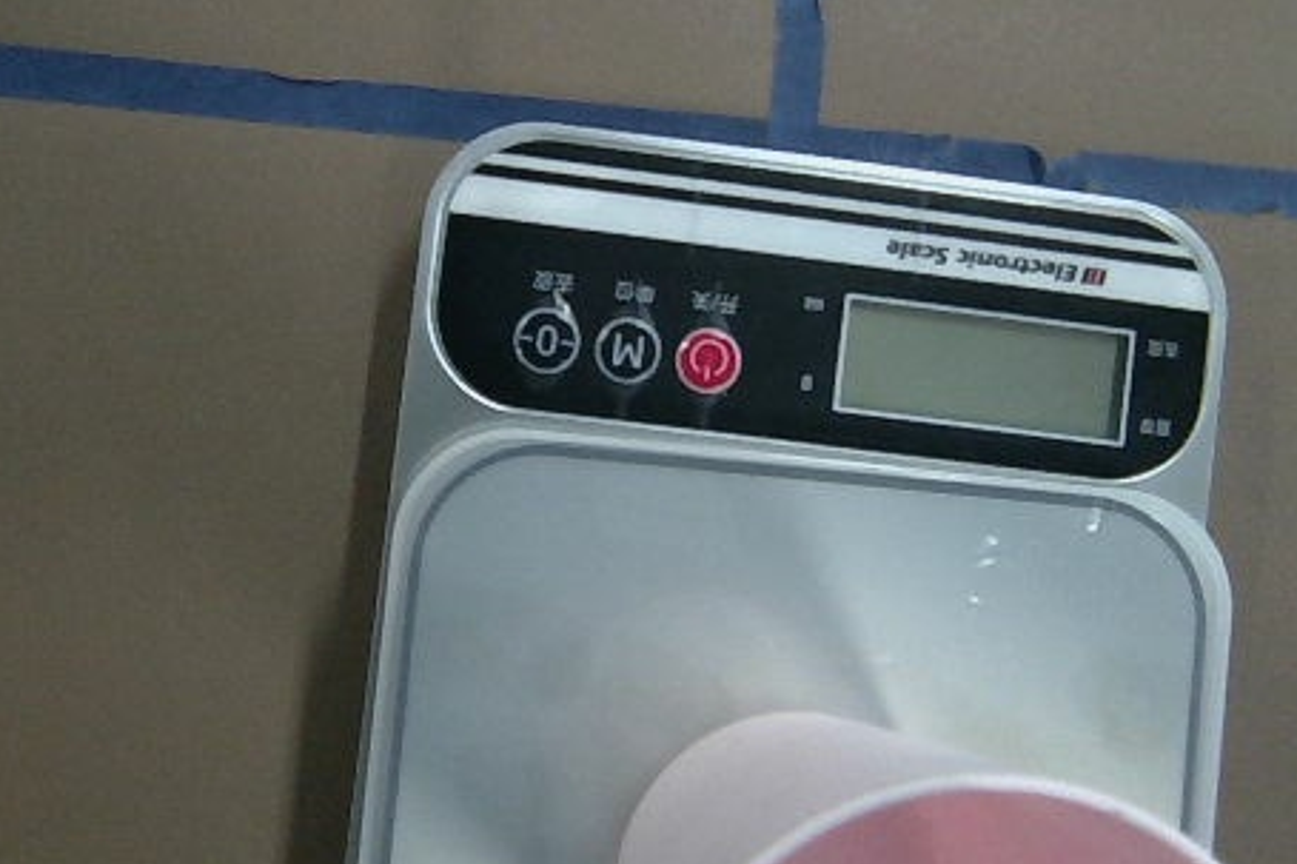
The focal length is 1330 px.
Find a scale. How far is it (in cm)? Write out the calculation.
Location: (773, 429)
Edge pixels: (382, 589), (1223, 690)
Size in pixels = √((1223 - 382)² + (690 - 589)²) = 847 px
True size ≈ 14.4 cm
Depth = focal length × true size / size in pixels = 1330 × 14.4 / 847 = 22.6 cm
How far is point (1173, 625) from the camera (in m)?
0.227
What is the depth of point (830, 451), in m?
0.230
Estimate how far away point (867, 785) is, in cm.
17.1
